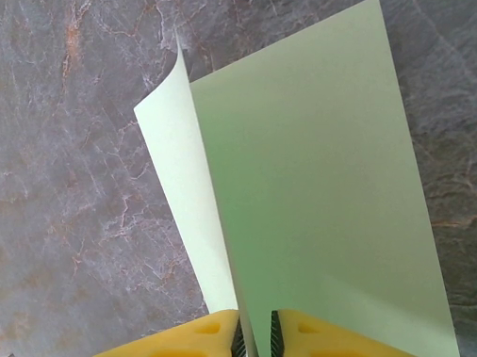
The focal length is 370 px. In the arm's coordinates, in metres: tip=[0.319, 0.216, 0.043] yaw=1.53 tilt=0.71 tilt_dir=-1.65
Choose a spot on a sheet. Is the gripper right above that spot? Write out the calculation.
Sheet: pixel (321, 180)
Where the gripper would land: (313, 278)
Offset right in the picture ≈ 0.001 m
Offset up in the picture ≈ 0.032 m
Picture right, in the arm's axes = (cos(yaw), sin(yaw)) = (cos(1.53), sin(1.53)) = (0.041, 0.999)
Picture up, in the arm's axes = (-sin(yaw), cos(yaw)) = (-0.999, 0.041)
Move = offset right × picture right + offset up × picture up = 0.001 × (0.041, 0.999) + 0.032 × (-0.999, 0.041) = (-0.032, 0.002) m
Goal = tip + move = (0.319, 0.216) + (-0.032, 0.002) = (0.287, 0.218) m
Length of the move = √((-0.032)² + 0.002²) = 0.032 m
Lined up (within 0.02 m)? 0.032 ≥ 0.02, so no
